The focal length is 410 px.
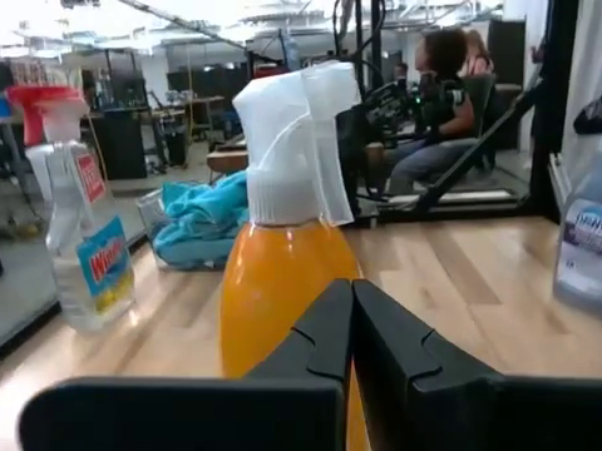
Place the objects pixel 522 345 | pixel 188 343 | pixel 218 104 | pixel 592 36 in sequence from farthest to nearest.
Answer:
pixel 218 104
pixel 592 36
pixel 188 343
pixel 522 345

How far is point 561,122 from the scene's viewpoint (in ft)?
2.20

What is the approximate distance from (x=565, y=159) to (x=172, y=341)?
0.69 metres

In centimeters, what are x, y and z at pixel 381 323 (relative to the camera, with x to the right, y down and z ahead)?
(1.6, 1.9, 7.7)

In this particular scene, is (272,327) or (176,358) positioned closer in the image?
(272,327)

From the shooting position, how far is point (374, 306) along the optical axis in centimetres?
8.5

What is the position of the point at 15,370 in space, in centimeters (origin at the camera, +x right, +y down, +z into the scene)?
(-29.3, 14.9, 42.4)

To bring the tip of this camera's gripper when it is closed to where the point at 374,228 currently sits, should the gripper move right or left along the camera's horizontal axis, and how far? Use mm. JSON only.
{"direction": "right", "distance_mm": 120}

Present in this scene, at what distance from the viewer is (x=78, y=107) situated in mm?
449

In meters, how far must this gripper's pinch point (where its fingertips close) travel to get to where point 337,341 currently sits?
0.04

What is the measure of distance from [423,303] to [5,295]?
9.954ft

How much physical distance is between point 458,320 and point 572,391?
0.44 meters

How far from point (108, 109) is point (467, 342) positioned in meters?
5.97

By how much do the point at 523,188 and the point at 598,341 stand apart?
49.0cm

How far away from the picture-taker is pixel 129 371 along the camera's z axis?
0.41m

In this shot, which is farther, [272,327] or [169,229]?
[169,229]

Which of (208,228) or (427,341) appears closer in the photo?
(427,341)

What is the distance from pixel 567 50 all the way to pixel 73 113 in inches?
28.29

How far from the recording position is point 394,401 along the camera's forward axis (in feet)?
0.22

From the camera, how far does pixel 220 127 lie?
5.72 m

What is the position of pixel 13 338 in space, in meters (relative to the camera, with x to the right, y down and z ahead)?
(-0.320, 0.126, 0.459)

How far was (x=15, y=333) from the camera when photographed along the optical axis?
1.525ft

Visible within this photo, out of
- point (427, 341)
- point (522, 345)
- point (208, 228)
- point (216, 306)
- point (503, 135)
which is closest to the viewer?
point (427, 341)

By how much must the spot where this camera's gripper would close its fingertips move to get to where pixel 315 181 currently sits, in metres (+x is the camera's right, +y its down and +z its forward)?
(-0.009, -0.037, 0.050)

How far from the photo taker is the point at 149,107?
556.3 centimetres

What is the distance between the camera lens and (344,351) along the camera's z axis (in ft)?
0.22

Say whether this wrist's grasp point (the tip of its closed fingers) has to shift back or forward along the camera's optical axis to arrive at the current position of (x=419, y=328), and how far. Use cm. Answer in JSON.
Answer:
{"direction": "back", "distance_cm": 3.5}
